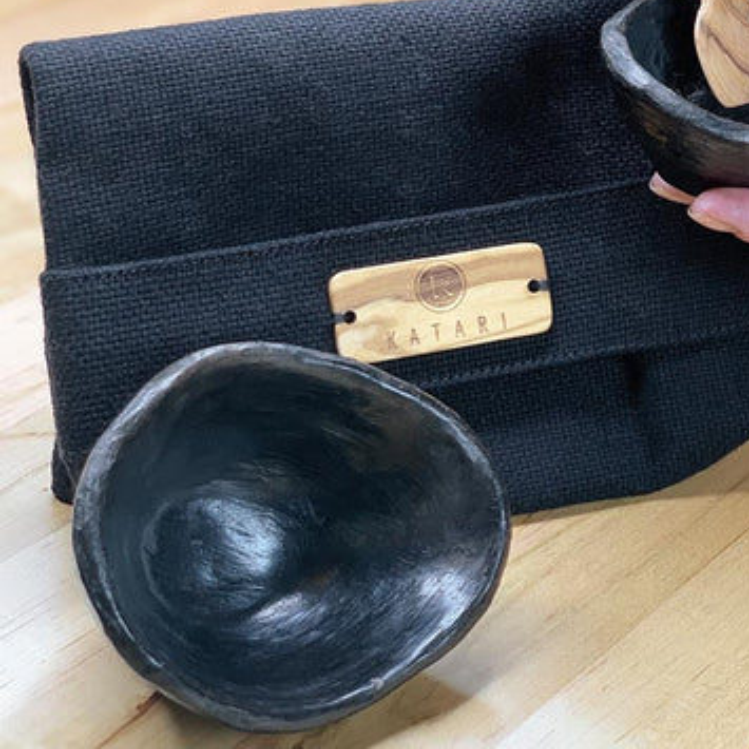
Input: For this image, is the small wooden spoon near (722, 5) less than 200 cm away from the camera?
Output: Yes
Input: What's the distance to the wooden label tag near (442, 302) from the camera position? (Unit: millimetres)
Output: About 732 mm from the camera.
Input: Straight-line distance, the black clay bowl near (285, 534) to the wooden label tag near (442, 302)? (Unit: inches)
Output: Approximately 3.3 in.
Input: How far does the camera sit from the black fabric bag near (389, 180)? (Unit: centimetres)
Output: It's about 73.4 cm away.
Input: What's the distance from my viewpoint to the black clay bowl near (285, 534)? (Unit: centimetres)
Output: That's 68.9 cm.
